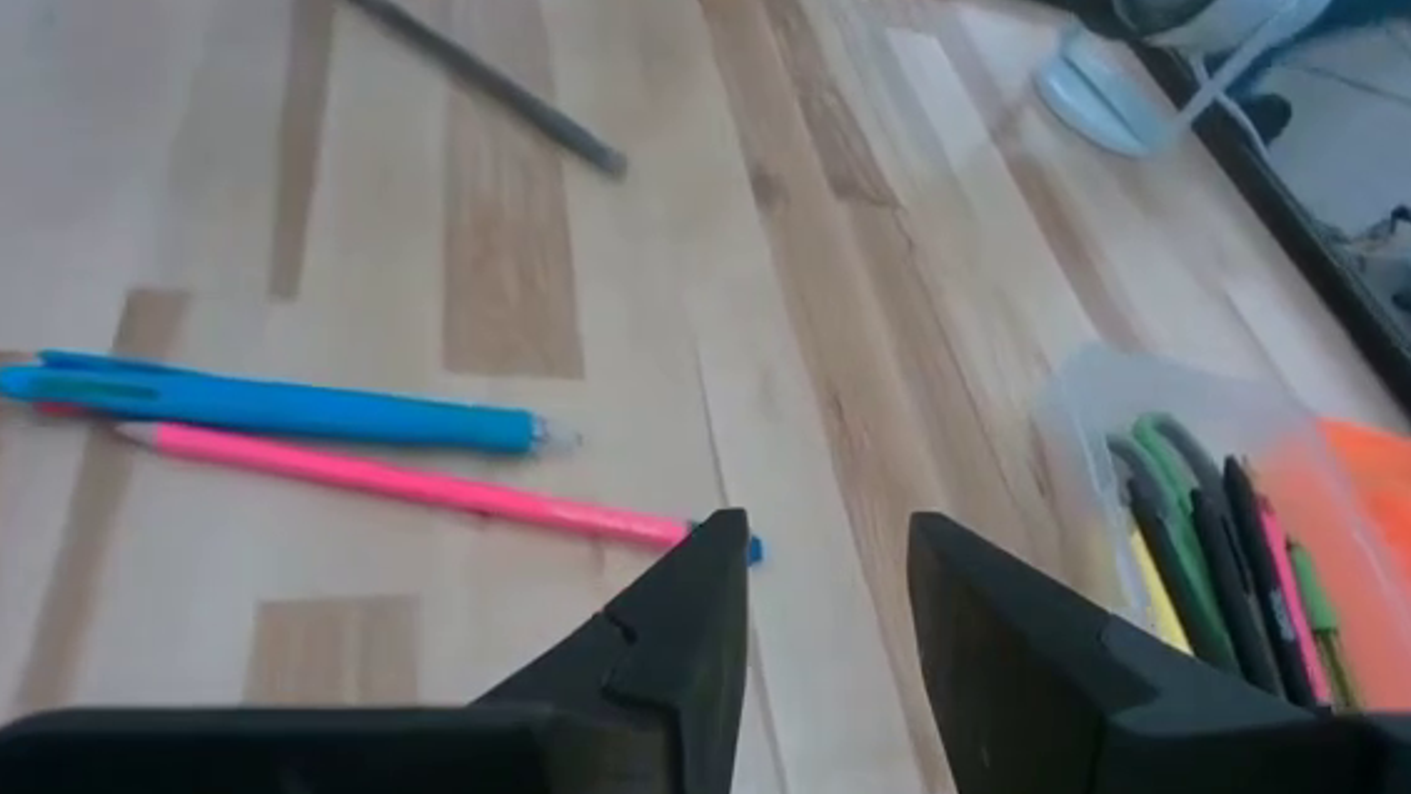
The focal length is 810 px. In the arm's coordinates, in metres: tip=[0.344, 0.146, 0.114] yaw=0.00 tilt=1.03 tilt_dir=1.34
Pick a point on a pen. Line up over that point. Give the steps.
Pen: pixel (133, 388)
Where the gripper would land: (608, 757)
Error right in the picture ~ -0.137 m
Error up in the picture ~ 0.076 m
Picture right, in the arm's axes = (cos(yaw), sin(yaw)) = (cos(0.00), sin(0.00)) = (1.000, 0.000)
Picture up, in the arm's axes = (-sin(yaw), cos(yaw)) = (0.000, 1.000)
Move = error right * picture right + error up * picture up = -0.137 * (1.000, 0.000) + 0.076 * (0.000, 1.000) = (-0.137, 0.076) m
Target = tip + move = (0.344, 0.146) + (-0.137, 0.076) = (0.207, 0.222) m
Length of the move = sqrt((-0.137)**2 + 0.076**2) = 0.157 m
Lined up to begin with (within 0.02 m)? 0.157 >= 0.02, so no
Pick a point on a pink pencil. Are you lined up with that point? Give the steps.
Pink pencil: pixel (420, 485)
Where the gripper would land: (608, 757)
Error right in the picture ~ -0.062 m
Error up in the picture ~ 0.066 m
Picture right, in the arm's axes = (cos(yaw), sin(yaw)) = (cos(0.00), sin(0.00)) = (1.000, 0.000)
Picture up, in the arm's axes = (-sin(yaw), cos(yaw)) = (0.000, 1.000)
Move = error right * picture right + error up * picture up = -0.062 * (1.000, 0.000) + 0.066 * (0.000, 1.000) = (-0.062, 0.066) m
Target = tip + move = (0.344, 0.146) + (-0.062, 0.066) = (0.282, 0.212) m
Length of the move = sqrt((-0.062)**2 + 0.066**2) = 0.091 m
Lined up (within 0.02 m)? 0.091 >= 0.02, so no
